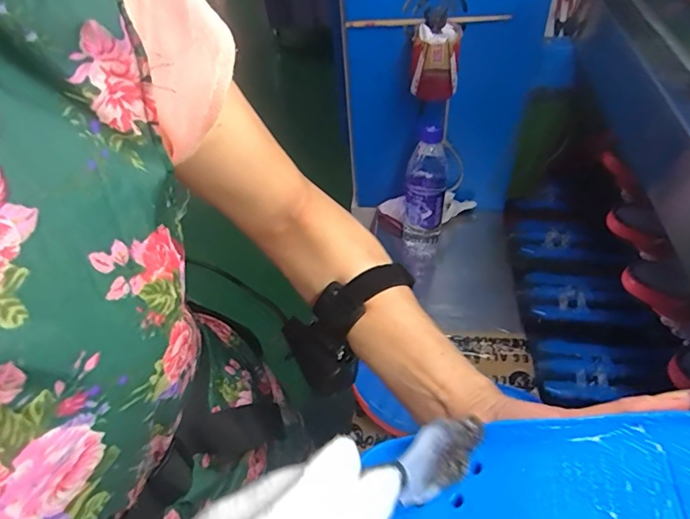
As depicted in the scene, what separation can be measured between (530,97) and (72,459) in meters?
0.77

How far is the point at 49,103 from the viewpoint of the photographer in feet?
0.62

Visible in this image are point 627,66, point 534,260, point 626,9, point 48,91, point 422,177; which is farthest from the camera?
point 534,260

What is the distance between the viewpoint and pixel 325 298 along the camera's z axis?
0.37 metres

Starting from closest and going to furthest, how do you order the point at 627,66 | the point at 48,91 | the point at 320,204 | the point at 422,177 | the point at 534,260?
1. the point at 48,91
2. the point at 320,204
3. the point at 627,66
4. the point at 422,177
5. the point at 534,260

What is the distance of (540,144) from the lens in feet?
2.60

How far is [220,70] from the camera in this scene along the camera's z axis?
0.26 meters

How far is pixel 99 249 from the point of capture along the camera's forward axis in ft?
0.65

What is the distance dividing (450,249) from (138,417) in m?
0.69

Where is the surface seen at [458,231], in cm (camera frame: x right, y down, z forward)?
(20.9, -5.2, 87.1)

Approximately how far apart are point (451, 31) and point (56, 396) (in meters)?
0.64

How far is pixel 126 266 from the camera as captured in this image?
209 mm

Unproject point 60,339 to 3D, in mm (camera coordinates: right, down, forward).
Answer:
(-105, 30, 185)

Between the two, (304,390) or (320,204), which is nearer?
(320,204)

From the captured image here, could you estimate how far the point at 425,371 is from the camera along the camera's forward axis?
0.32 meters

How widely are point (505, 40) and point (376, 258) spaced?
0.55 meters

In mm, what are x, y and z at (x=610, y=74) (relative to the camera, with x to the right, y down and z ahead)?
(318, -221, 559)

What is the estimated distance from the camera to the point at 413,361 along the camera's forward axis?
330 mm

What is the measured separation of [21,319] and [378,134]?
692mm

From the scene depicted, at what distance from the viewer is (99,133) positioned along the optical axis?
0.21 m

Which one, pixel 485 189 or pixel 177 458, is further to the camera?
pixel 485 189

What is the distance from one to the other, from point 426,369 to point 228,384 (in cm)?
16.8

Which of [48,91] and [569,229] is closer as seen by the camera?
[48,91]
